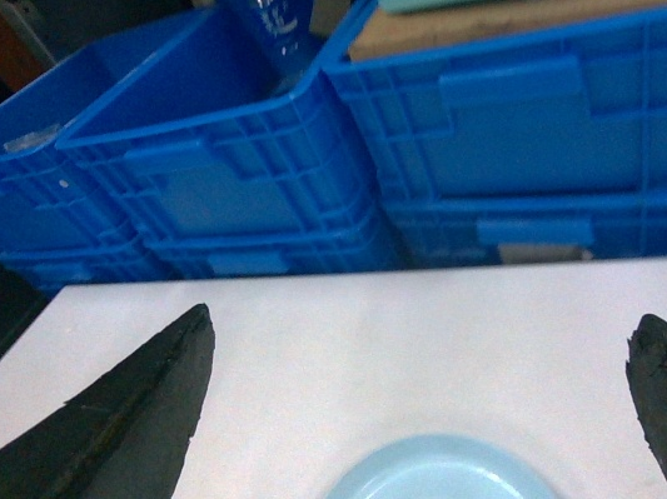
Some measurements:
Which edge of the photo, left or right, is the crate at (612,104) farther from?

Left

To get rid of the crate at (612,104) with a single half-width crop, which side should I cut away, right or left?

Right

